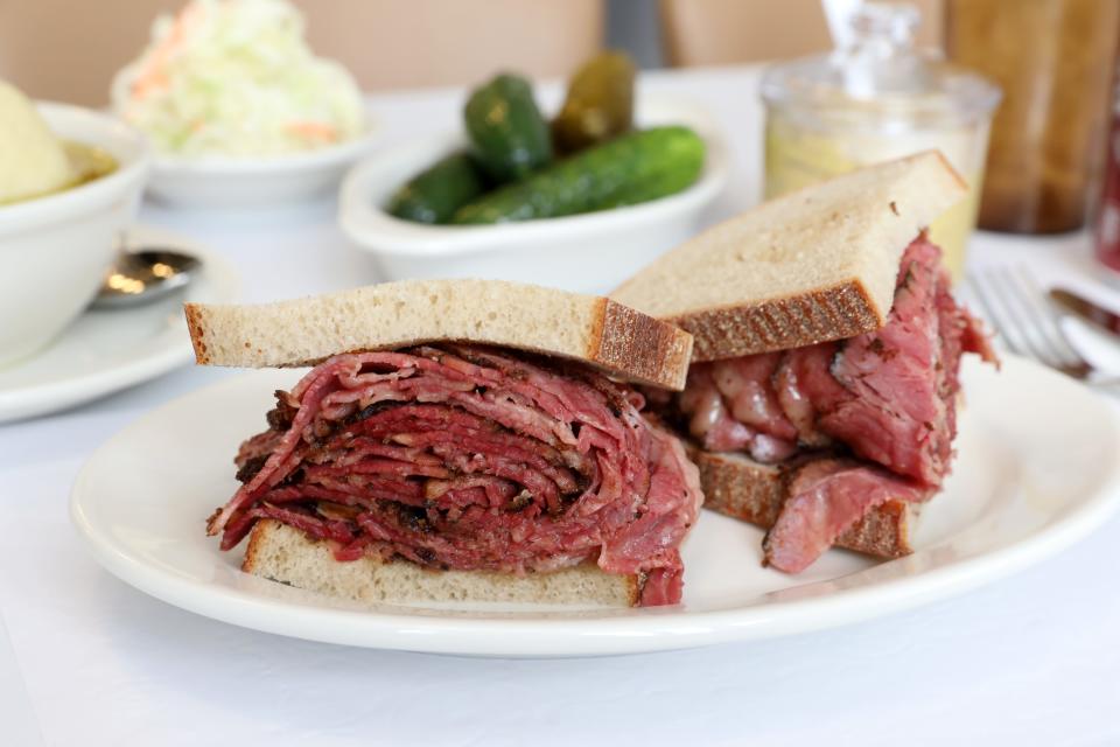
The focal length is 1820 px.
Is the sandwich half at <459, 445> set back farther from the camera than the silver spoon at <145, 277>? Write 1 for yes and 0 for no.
0
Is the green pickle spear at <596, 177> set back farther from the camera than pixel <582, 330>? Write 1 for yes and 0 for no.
1
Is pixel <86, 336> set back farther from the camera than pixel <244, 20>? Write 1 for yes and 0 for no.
0
